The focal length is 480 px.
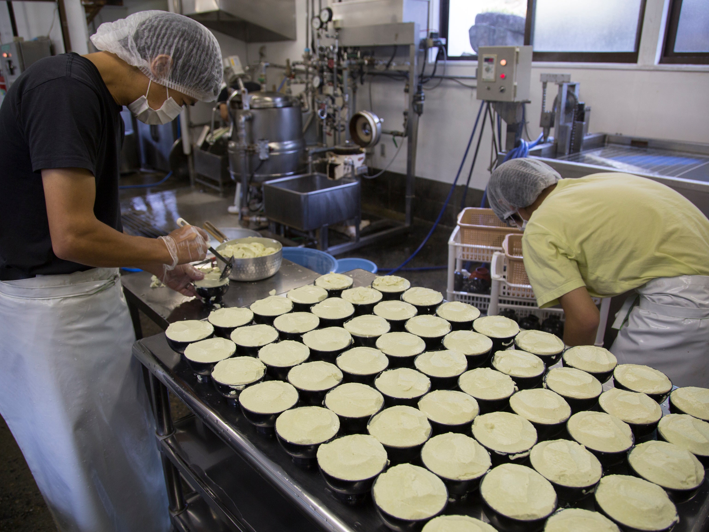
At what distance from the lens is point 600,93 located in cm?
323

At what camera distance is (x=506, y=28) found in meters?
3.84

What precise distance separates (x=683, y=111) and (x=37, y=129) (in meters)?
3.25

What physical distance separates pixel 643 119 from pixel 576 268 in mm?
2119

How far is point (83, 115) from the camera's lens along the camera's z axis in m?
1.09

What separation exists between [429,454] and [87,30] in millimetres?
5677

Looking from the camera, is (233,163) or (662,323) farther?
(233,163)

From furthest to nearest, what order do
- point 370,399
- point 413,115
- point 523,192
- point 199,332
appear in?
point 413,115
point 523,192
point 199,332
point 370,399

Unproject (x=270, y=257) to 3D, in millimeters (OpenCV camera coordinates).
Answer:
(-321, -32, 1842)

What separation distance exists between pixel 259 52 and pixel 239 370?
233 inches

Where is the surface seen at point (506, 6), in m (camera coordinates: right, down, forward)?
(1.19, -2.04, 3.79)

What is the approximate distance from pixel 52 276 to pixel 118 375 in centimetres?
35

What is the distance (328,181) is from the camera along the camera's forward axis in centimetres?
410

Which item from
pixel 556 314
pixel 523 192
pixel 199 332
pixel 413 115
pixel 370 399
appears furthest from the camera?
pixel 413 115

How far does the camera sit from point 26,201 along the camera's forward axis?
1191 mm

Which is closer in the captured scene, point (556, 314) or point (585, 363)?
point (585, 363)

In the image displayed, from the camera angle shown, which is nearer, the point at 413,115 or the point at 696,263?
the point at 696,263

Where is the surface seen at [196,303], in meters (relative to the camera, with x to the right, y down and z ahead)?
(-0.56, 0.13, 1.70)

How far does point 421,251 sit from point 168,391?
3029mm

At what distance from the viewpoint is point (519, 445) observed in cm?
93

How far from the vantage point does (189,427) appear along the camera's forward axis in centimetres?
162

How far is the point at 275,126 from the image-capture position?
426cm

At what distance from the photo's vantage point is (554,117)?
8.68 ft
